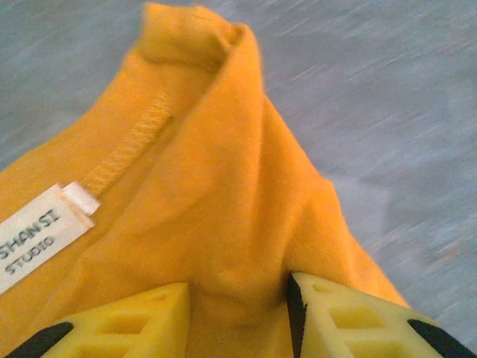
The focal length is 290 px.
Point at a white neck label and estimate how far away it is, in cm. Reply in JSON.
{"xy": [29, 238], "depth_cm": 9.1}
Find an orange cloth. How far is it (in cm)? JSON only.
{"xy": [215, 186], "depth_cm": 9.1}
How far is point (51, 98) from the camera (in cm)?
9.2
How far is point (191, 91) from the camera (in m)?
0.098
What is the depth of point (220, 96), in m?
0.090
